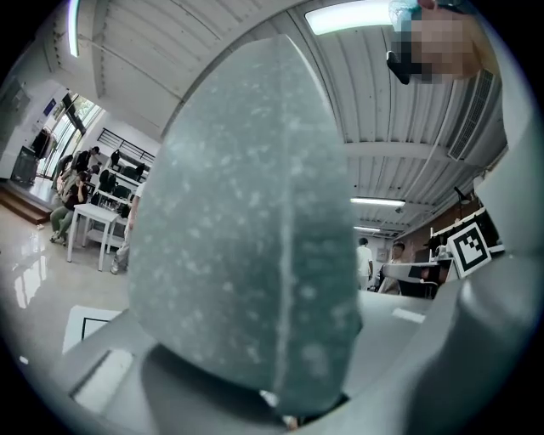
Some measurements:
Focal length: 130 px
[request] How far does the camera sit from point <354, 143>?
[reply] around 165.4 centimeters
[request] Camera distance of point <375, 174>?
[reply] around 215.9 centimeters
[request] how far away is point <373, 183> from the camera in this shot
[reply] around 240.8 centimeters
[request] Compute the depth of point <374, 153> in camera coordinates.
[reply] around 152.6 centimeters
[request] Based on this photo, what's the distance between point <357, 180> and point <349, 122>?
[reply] around 151.6 centimeters
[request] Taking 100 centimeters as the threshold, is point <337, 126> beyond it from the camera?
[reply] yes
